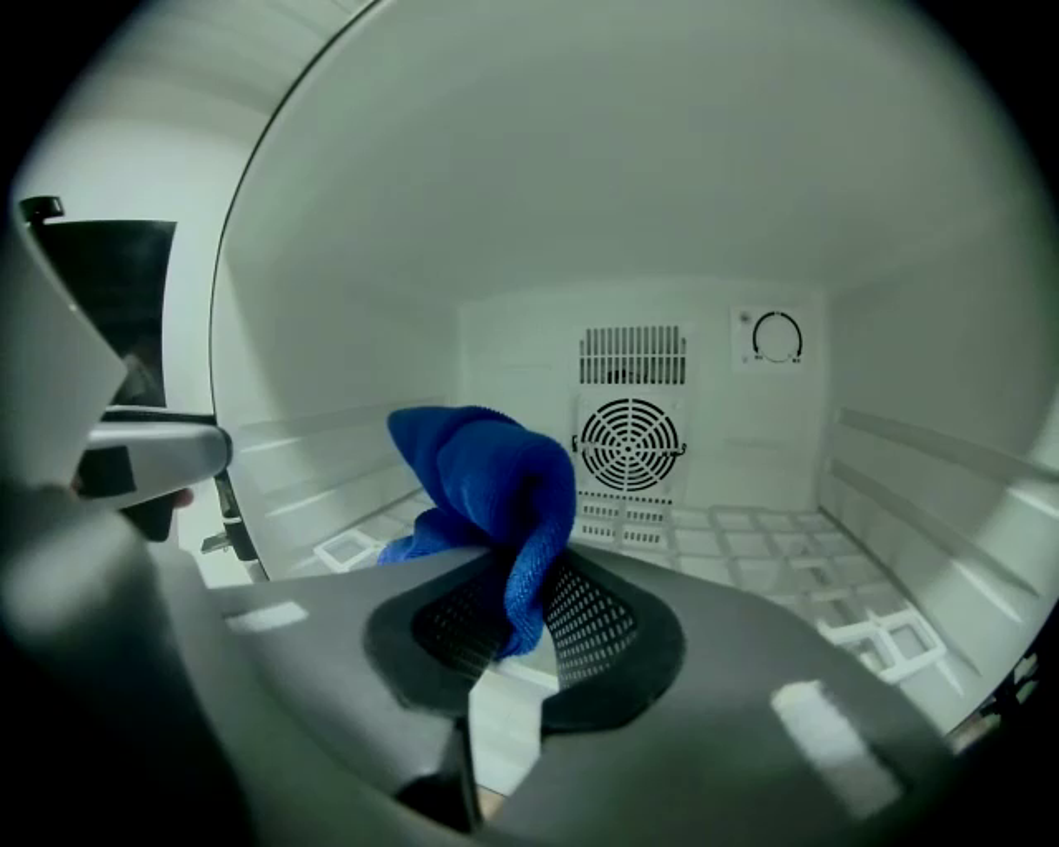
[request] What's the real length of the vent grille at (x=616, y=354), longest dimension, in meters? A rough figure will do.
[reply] 0.09 m
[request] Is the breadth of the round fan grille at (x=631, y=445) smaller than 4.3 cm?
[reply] No
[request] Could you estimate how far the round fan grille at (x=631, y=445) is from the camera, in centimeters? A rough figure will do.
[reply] 20 cm
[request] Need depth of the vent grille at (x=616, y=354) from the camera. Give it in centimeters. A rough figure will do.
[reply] 20 cm
